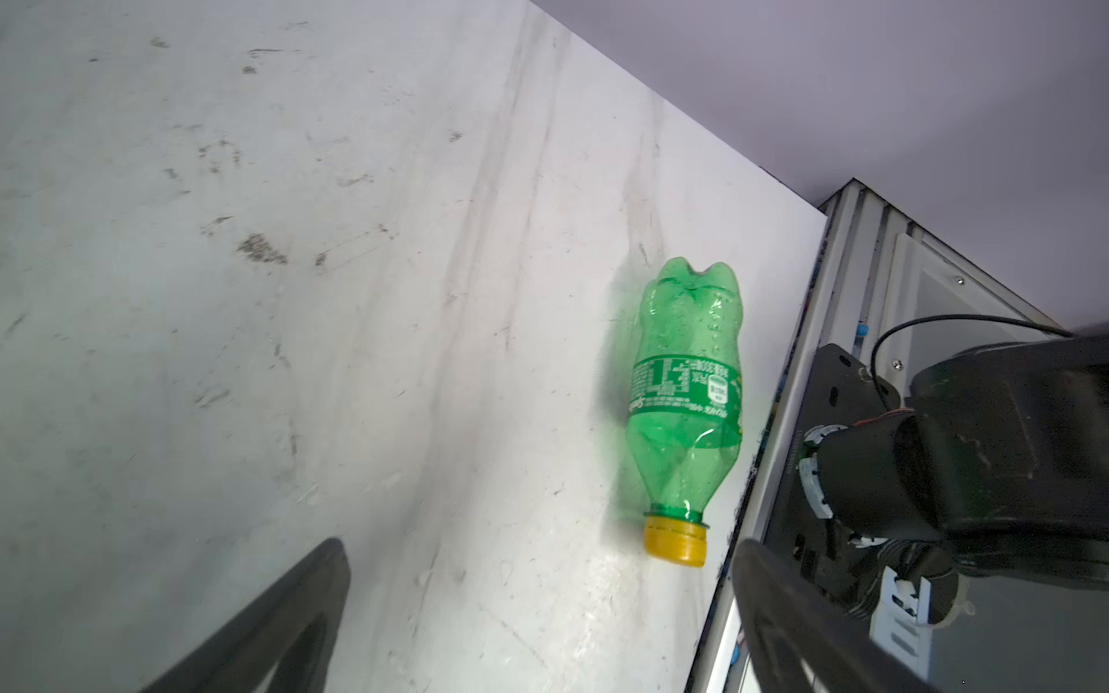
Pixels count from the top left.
Prompt: wondering how long the bottle is
a) 56.4 cm
b) 14.6 cm
c) 28.7 cm
Response: b

Prompt: I'm curious how wide the bottle is.
a) 5.6 cm
b) 3.0 cm
c) 1.6 cm
Response: a

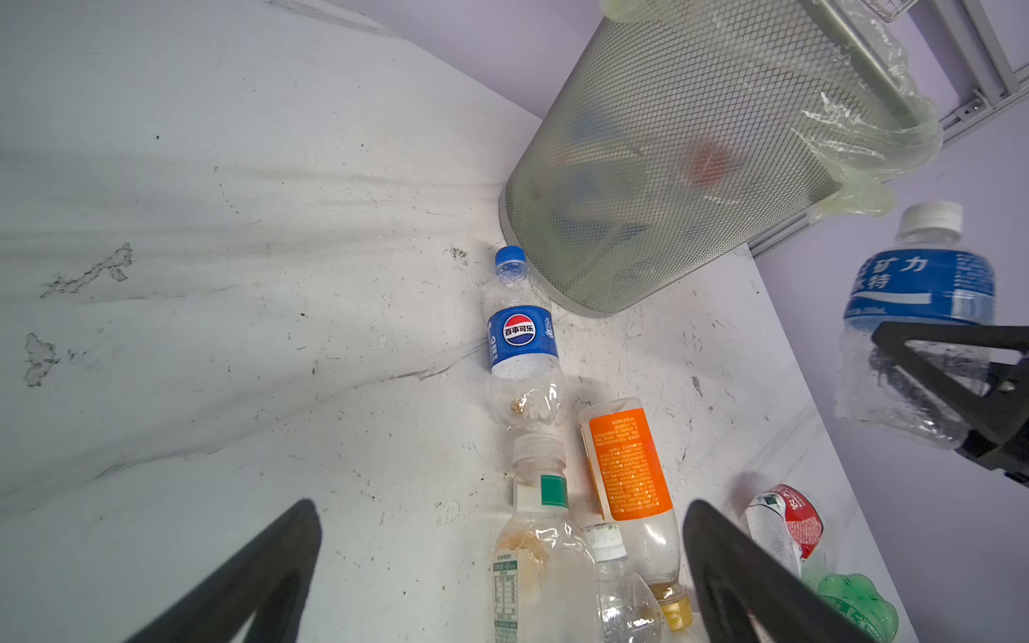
Prompt: wondering how long the blue-labelled bottle near (527, 378) is
a) 31.4 cm
b) 121.2 cm
c) 61.6 cm
d) 15.9 cm
Response: d

Prompt: I'm curious how wide the blue-labelled bottle near (527, 378) is.
a) 2.0 cm
b) 5.5 cm
c) 9.3 cm
d) 3.3 cm
Response: b

